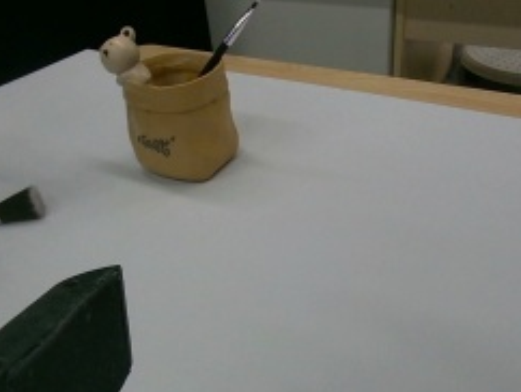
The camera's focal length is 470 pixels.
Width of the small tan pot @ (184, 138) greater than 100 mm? No
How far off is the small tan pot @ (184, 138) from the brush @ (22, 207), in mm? 130 mm
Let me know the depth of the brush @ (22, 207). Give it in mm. 342 mm
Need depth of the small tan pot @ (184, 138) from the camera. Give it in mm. 336 mm
